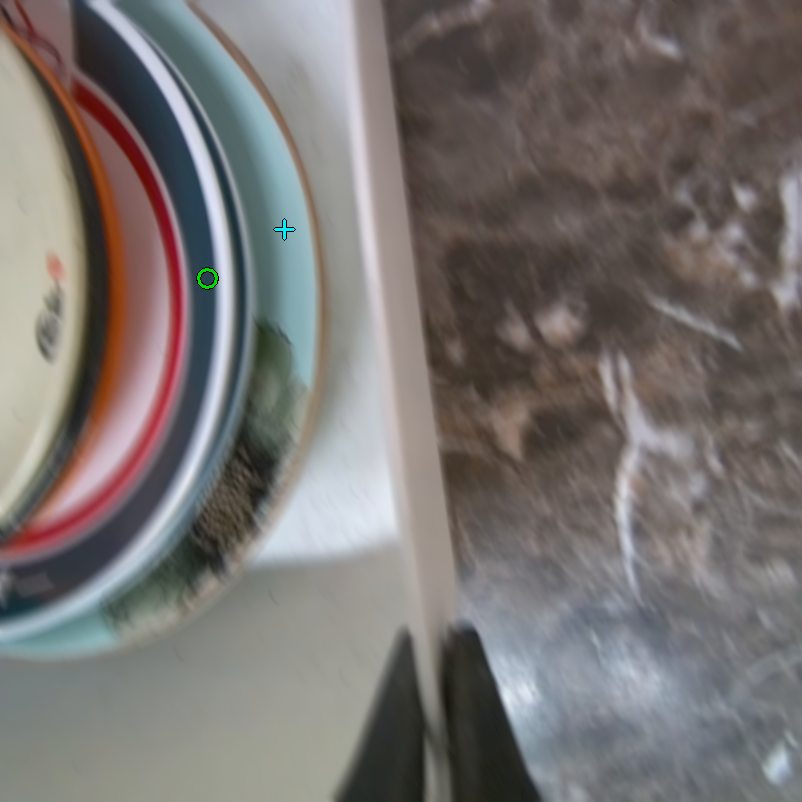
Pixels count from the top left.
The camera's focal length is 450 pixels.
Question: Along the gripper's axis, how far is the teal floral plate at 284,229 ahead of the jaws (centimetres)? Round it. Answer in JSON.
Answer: {"result_cm": 7}

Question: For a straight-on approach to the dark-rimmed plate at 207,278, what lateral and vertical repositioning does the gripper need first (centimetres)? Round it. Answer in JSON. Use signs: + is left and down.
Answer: {"left_cm": 6, "down_cm": -6}

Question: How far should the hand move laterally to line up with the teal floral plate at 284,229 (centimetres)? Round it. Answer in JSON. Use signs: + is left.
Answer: {"left_cm": 4}

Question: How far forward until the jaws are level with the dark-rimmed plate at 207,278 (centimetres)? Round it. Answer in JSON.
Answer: {"result_cm": 5}

